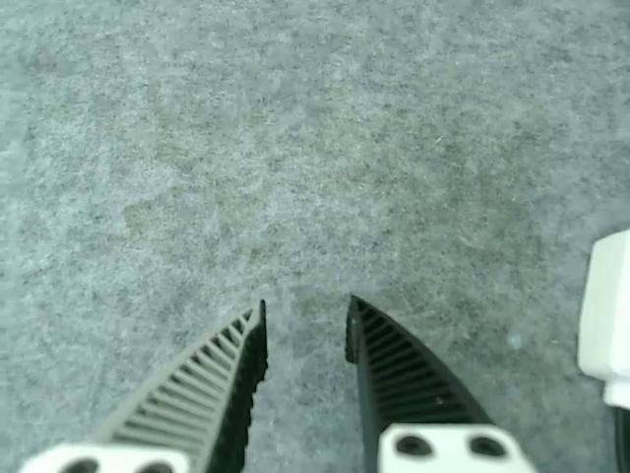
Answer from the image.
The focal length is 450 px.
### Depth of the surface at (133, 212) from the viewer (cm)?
Maybe 17.9 centimetres.

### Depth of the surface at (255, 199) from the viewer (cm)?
Maybe 17.9 centimetres.

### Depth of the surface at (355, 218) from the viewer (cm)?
Maybe 17.7 centimetres.

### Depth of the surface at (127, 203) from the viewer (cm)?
Maybe 17.9 centimetres.

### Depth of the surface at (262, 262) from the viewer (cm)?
Maybe 17.5 centimetres.

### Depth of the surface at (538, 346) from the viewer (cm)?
Maybe 16.9 centimetres.

